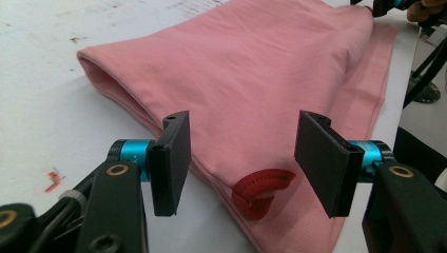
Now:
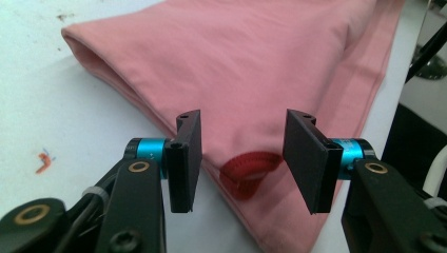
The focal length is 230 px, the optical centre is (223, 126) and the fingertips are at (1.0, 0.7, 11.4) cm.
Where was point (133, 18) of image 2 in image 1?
[145, 42]
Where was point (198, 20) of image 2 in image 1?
[205, 44]
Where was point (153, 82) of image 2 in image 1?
[164, 103]
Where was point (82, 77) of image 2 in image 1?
[93, 97]
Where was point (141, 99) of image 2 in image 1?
[153, 119]
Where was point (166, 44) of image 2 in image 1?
[177, 67]
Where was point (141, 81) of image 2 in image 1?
[153, 102]
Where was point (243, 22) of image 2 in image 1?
[247, 47]
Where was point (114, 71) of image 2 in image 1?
[127, 91]
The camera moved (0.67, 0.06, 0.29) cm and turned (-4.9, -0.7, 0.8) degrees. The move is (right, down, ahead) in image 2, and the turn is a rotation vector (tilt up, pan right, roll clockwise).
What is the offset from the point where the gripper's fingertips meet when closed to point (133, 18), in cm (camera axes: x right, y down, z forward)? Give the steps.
Same point in image 1: (145, 42)
Lens distortion: small
With the camera's turn undone = (145, 42) rotated by (4.9, 0.7, -0.8) degrees = (144, 20)
Parallax in x = 144 - 133 = 11 px
Pixels from centre = 144 - 223 = -79 px
Depth = (focal length · move right - pixels from centre · move ahead) / parallax = (230 · 0.67 - (-79) · 0.29) / 11 = (154.1 - (-22.91)) / 11 = 177.01 / 11 = 16.1 cm
Right of the camera ≈ -6.4 cm
Down from the camera ≈ -7.7 cm
From the fingertips = (right, down, depth) - fingertips = (-6.4, -7.7, 16.1) - (1.0, 0.7, 11.4) = (-7.4, -8.4, 4.7) cm
Is that point where the fingertips would close? no
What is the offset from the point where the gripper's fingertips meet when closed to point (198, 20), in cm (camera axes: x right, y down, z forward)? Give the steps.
Same point in image 1: (205, 44)
Lens distortion: small
With the camera's turn undone = (205, 44) rotated by (4.9, 0.7, -0.8) degrees = (206, 21)
Parallax in x = 206 - 198 = 8 px, too small to triangulate
Depth ≈ 19.6 cm
Right of the camera = (x - centre x) · depth / focal length = (198 - 223) · 19.6 / 230 = -2.1 cm
Down from the camera = (y - centre y) · depth / focal length = (20 - 126) · 19.6 / 230 = -9.0 cm
From the fingertips = (right, down, depth) - fingertips = (-2.1, -9.0, 19.6) - (1.0, 0.7, 11.4) = (-3.1, -9.7, 8.2) cm
Is that point where the fingertips would close? no
